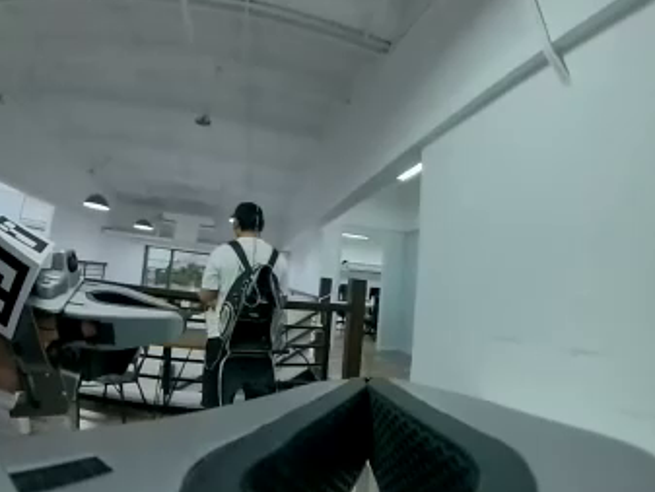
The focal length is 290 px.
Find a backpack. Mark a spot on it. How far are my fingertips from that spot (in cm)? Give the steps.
Where the fingertips would meet: pixel (350, 369), depth ≈ 10.7 cm
Backpack: pixel (251, 312), depth ≈ 150.8 cm
Forward = object depth - fingertip depth = 150.8 - 10.7 = 140.1 cm
Right of the fingertips ≈ -63.2 cm
Down from the fingertips ≈ 38.7 cm
Straight-line distance = sqrt(forward^2 + right^2 + down^2) = sqrt(140.1^2 + (-63.2)^2 + 38.7^2) = 158.5 cm
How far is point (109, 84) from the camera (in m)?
3.093
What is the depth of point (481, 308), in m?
1.223
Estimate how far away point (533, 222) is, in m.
1.035
